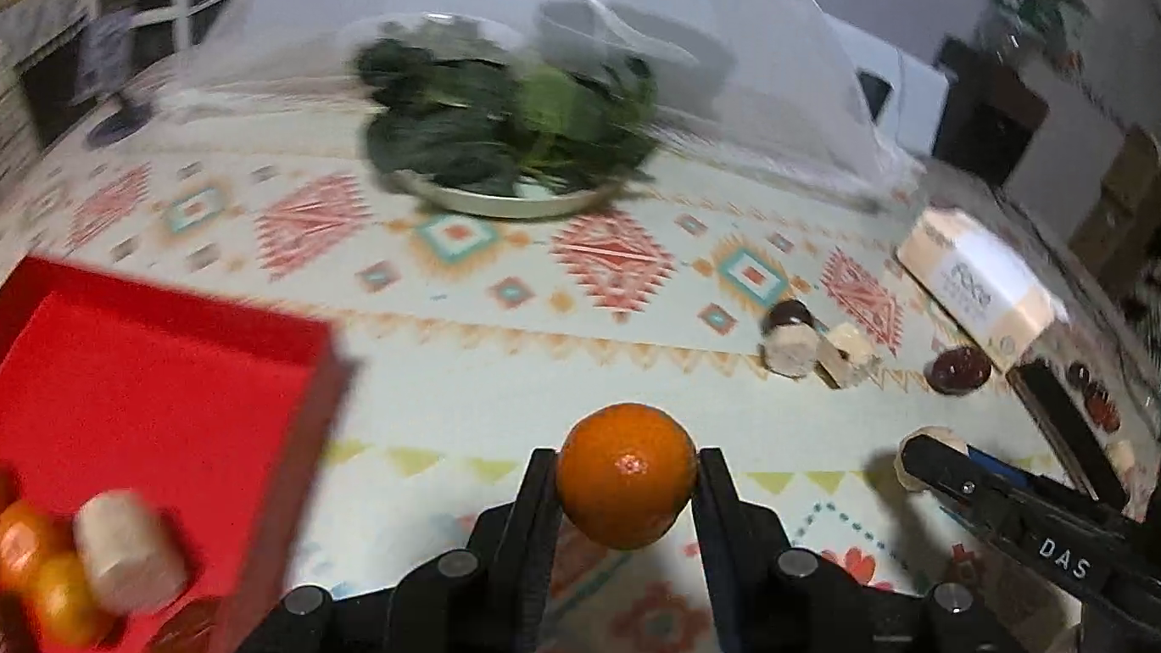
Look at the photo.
Operator: Depth of the red tray at (238, 394) from the viewer?
Robot: 17.3 centimetres.
Operator: will need to grip the orange at (624, 463), how wide is it
Robot: 3.1 centimetres.
Operator: Can you tell how far the orange at (624, 463) is from the camera?
Robot: 11.0 centimetres.
